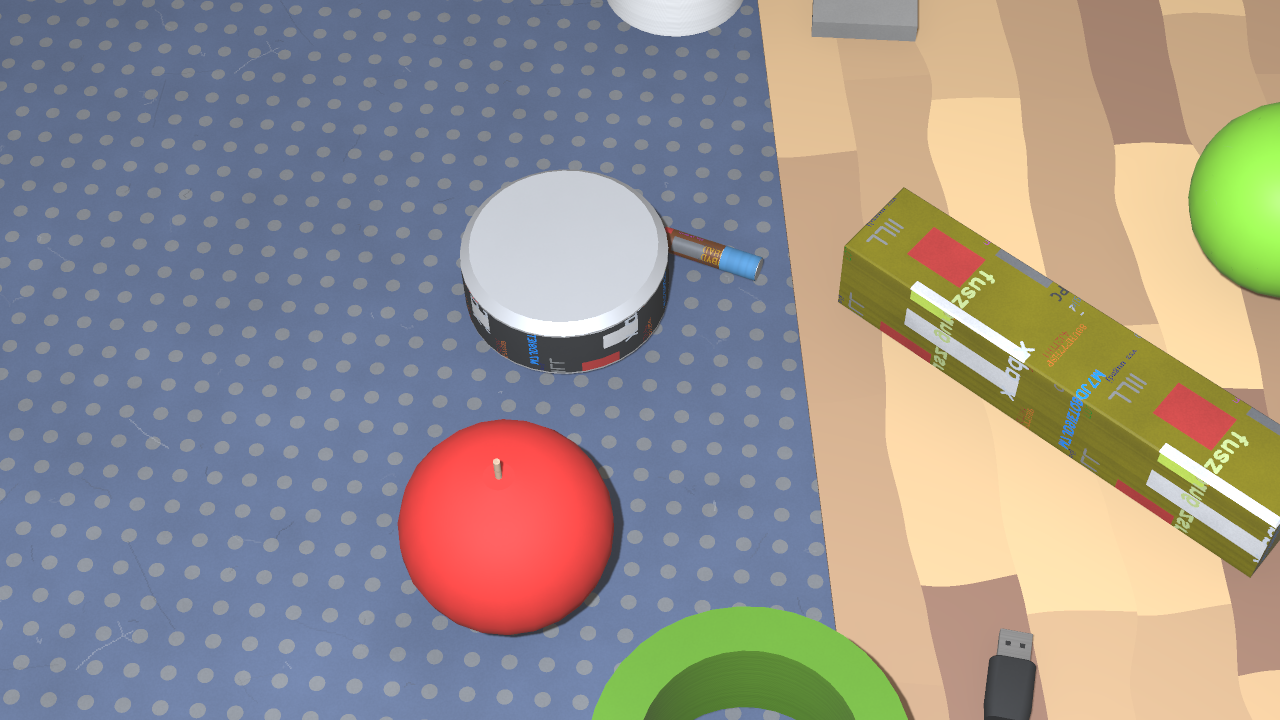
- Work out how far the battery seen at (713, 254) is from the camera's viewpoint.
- 820 mm.
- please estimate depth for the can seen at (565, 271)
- 785 mm.
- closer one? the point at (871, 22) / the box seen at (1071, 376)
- The box seen at (1071, 376).
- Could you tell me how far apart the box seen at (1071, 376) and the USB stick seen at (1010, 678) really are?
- 119 mm.
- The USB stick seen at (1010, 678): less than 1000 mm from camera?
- Yes.
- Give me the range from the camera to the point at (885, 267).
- 774 mm.
